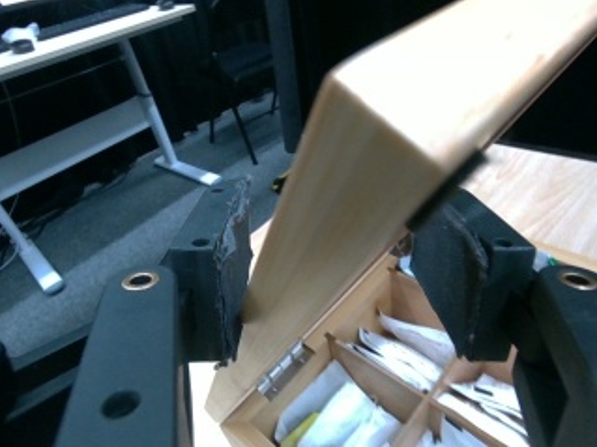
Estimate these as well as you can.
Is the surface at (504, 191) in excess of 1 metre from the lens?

no

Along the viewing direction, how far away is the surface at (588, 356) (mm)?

That's 53 millimetres.

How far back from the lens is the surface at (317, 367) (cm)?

I'd say 25.1 centimetres.

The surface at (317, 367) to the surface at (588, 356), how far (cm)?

That's roughly 21.2 centimetres.

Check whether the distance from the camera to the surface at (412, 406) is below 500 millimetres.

yes

